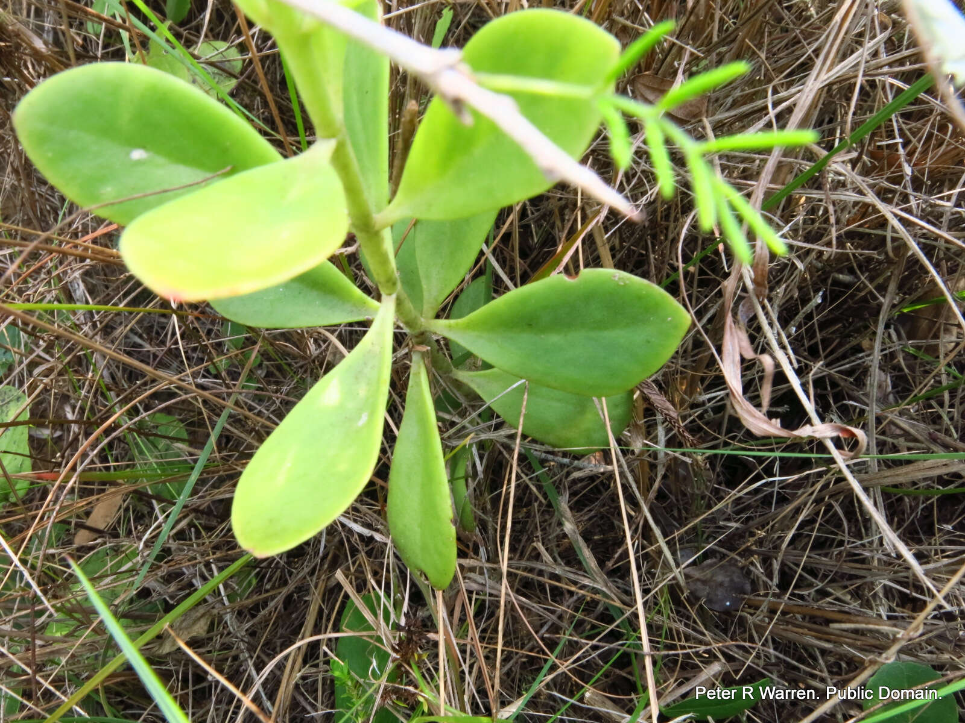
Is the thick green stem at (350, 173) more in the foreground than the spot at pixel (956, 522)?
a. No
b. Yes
b. Yes
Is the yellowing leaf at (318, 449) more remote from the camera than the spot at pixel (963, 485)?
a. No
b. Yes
a. No
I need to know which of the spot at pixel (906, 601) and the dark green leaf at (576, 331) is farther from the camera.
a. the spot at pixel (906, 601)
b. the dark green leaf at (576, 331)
a. the spot at pixel (906, 601)
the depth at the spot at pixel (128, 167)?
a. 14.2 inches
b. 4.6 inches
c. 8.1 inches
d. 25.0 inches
c. 8.1 inches
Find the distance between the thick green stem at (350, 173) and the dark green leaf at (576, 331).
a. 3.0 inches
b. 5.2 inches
a. 3.0 inches
